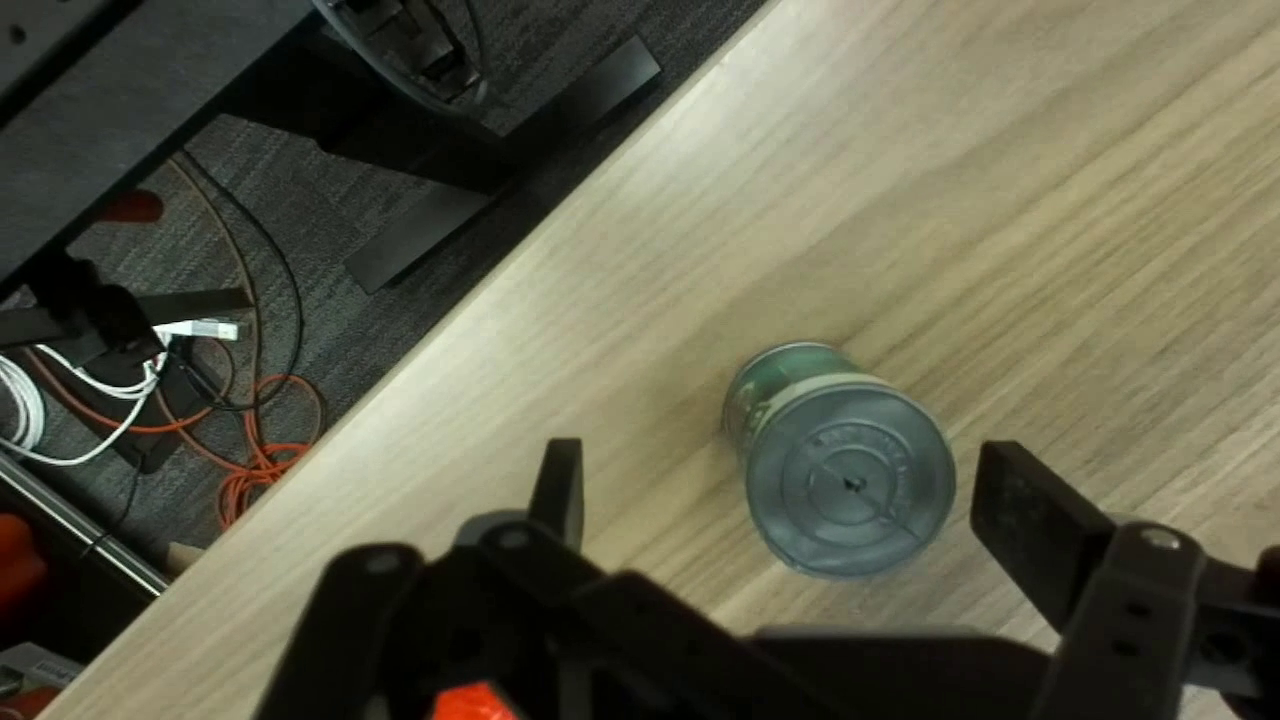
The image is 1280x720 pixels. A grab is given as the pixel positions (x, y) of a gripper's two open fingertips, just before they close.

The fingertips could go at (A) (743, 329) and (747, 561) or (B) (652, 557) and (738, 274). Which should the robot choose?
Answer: A

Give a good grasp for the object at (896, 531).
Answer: [[714, 519], [934, 367]]

